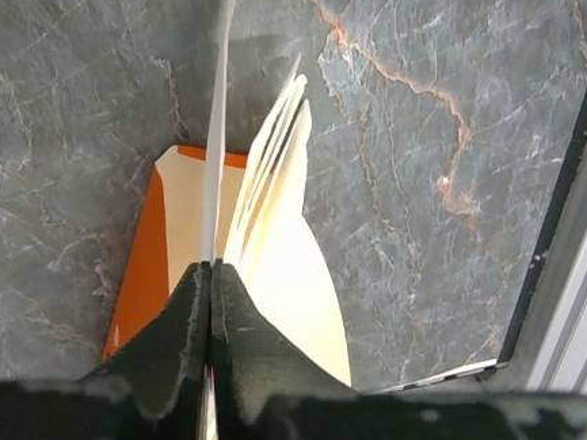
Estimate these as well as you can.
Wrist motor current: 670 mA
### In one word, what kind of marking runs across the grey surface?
Veins

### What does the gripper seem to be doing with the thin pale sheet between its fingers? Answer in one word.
Grasping

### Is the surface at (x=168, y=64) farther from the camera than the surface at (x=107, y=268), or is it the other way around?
the surface at (x=107, y=268)

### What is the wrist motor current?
The wrist motor current is 670 mA.

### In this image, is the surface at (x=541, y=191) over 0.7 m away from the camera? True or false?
false

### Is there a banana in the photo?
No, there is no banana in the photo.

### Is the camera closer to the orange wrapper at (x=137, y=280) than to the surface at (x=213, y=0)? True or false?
false

